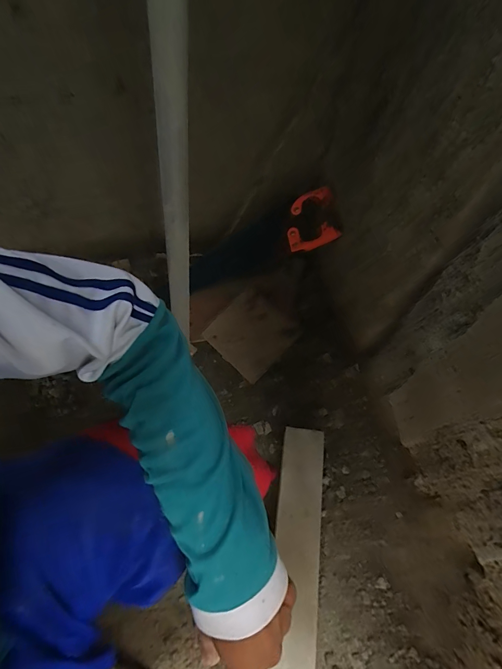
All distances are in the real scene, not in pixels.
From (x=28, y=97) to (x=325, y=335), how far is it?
0.63m

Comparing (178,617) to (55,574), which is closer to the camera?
(55,574)

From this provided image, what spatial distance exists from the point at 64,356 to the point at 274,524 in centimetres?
49.8

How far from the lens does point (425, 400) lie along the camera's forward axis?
486 mm

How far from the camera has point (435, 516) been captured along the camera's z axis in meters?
0.54

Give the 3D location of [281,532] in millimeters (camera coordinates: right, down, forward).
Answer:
(52, 338, 579)

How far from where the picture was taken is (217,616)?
0.25m

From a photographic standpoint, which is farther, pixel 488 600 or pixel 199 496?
pixel 488 600

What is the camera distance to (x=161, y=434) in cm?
27.2

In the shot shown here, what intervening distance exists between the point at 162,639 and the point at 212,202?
2.976 feet

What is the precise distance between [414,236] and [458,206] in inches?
3.30

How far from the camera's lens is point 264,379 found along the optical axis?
756 mm

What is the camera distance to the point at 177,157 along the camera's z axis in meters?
0.30

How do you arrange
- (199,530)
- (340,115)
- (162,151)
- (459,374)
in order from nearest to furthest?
(199,530)
(162,151)
(459,374)
(340,115)

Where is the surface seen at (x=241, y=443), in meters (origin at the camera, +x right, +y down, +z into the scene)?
(-0.010, 0.114, 0.356)

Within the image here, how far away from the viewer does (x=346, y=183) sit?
680 mm

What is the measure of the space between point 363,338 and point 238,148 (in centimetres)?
49.7

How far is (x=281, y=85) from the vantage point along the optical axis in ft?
2.15

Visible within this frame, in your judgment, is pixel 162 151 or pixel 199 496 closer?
pixel 199 496

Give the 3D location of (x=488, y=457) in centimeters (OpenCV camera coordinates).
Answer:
(26.9, 13.9, 38.5)

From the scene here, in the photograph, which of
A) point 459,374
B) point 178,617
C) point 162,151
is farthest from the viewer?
point 178,617

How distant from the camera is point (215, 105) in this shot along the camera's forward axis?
0.60 meters

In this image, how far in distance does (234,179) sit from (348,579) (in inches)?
34.55
